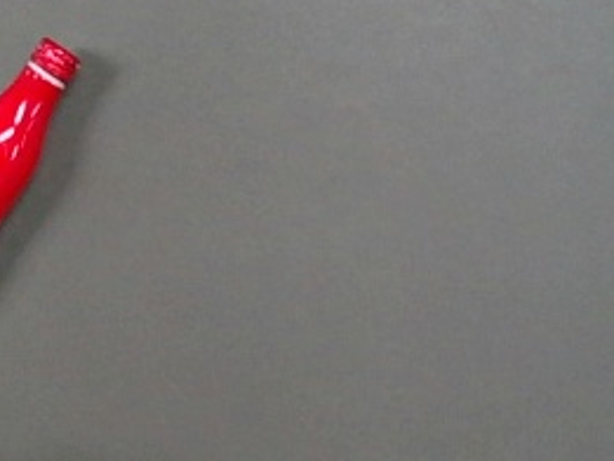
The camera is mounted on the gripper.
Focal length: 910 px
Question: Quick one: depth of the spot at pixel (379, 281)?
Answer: Close to 0.606 m.

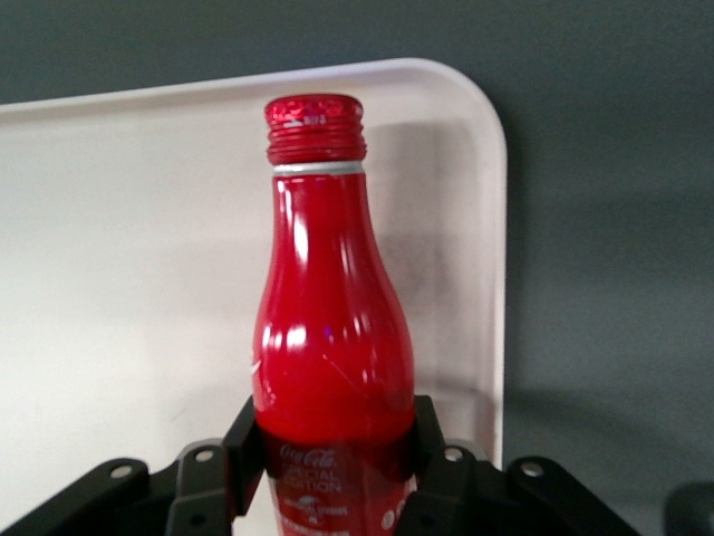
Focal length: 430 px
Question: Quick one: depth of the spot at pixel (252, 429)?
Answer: Close to 0.128 m.

